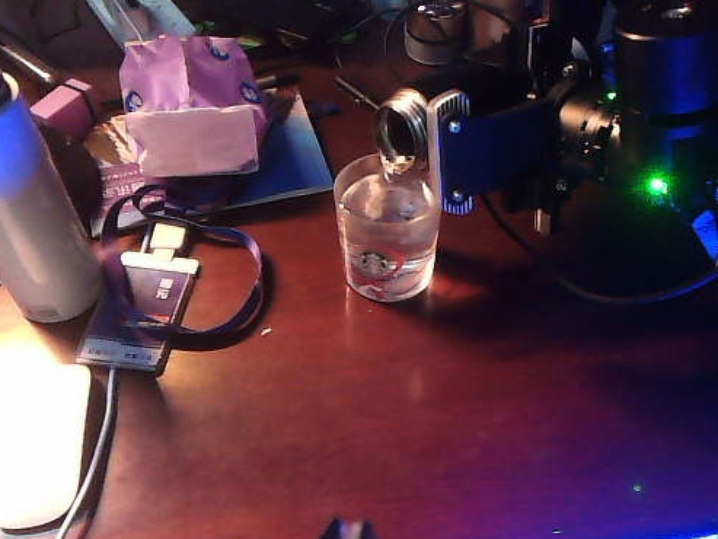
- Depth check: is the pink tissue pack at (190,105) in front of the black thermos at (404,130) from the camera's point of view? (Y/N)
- N
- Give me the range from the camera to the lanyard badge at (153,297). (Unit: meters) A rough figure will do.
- about 0.52 meters
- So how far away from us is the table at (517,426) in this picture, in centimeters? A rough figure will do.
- about 45 centimeters
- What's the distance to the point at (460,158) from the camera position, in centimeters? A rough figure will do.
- about 41 centimeters
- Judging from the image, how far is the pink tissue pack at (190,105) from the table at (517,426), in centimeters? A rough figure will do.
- about 35 centimeters
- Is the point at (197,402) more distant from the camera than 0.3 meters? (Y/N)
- Y
